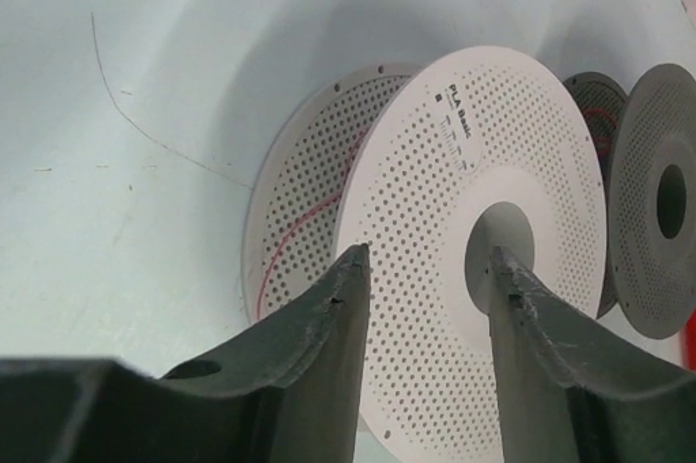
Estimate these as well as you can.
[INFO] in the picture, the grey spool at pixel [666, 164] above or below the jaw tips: above
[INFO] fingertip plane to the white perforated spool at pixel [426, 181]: 74 mm
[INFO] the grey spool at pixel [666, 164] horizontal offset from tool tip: right 165 mm
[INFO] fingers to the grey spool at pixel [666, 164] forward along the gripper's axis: 196 mm
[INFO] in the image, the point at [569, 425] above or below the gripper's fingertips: below
